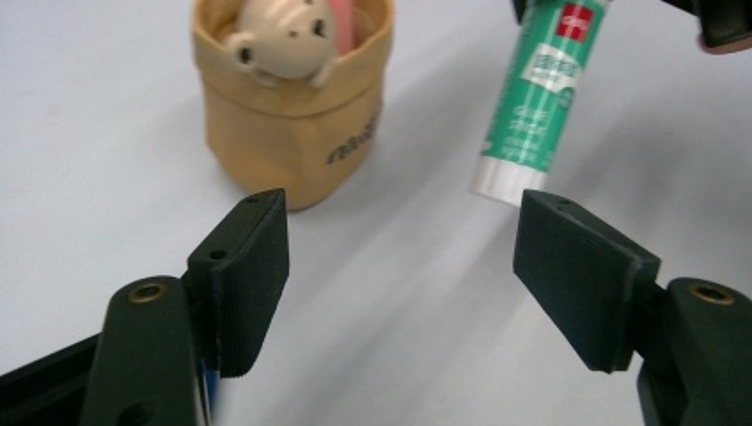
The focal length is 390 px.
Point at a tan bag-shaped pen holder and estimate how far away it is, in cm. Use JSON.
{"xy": [291, 132], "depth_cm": 14.2}
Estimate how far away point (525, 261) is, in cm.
10.0
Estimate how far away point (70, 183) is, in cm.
18.0
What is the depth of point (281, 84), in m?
0.125
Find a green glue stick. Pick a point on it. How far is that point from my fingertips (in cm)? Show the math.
Where the fingertips would meet: pixel (408, 238), depth ≈ 11.4 cm
Green glue stick: pixel (559, 22), depth ≈ 12.8 cm
Forward = object depth − fingertip depth = 12.8 − 11.4 = 1.4 cm
Right of the fingertips ≈ 5.2 cm
Down from the fingertips ≈ -7.2 cm
Total distance = √(forward² + right² + down²) = √(1.4² + 5.2² + (-7.2)²) = 9.0 cm
